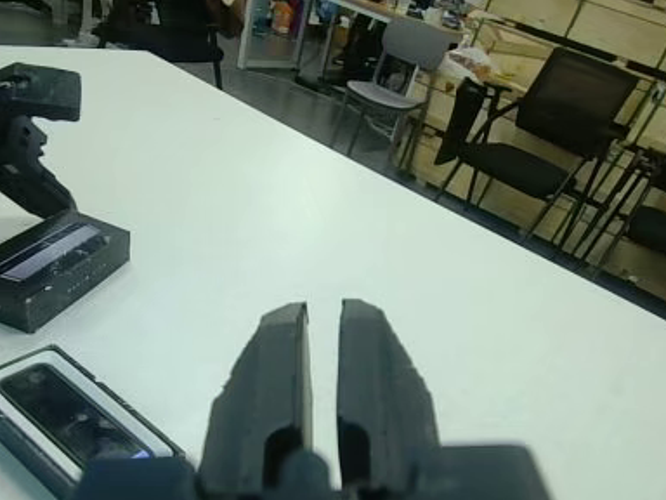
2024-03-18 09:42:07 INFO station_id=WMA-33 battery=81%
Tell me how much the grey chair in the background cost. I can't tell the chair's price from the photo.
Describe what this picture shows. A dark two-fingered gripper reaches over a mostly empty white surface, with dark box-like devices on the left and several chairs in the background.
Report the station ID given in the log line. The station ID is WMA-33.
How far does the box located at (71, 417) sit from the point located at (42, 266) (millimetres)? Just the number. 128
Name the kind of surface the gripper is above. It is above a smooth white tabletop.
